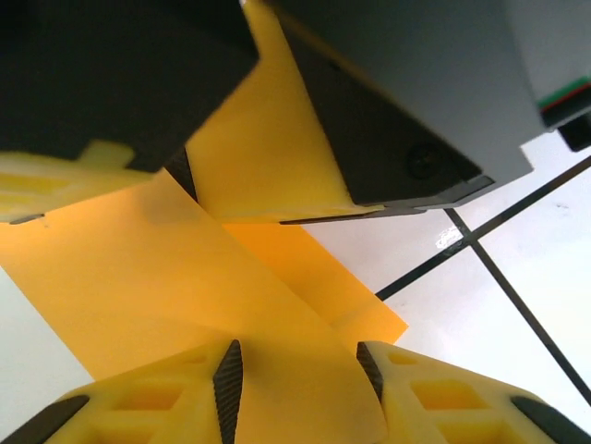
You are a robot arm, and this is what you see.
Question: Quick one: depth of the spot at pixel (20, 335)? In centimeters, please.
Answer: Roughly 13.9 cm.

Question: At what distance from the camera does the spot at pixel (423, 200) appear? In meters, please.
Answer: About 0.062 m from the camera.

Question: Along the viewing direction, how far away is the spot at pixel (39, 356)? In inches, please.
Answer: About 5.4 in.

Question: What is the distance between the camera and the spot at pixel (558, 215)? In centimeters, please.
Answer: 15.0 cm or so.

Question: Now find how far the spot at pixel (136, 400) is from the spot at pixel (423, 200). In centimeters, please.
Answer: They're about 6.4 cm apart.

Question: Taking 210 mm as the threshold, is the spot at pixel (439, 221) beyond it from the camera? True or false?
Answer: false

